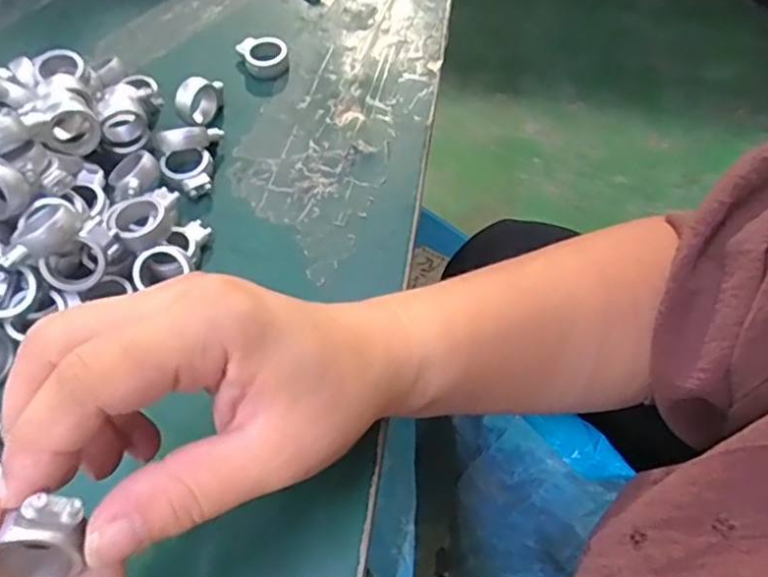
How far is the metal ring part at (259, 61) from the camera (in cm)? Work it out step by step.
Edges: (235, 51), (288, 52)
Real size: about 3.2 cm
Size in pixels = sqrt((288 - 235)^2 + (52 - 51)^2) = 53 px
Focal length: about 620 px
Depth = focal length * real size / size in pixels = 620 * 3.2 / 53 = 37.4 cm
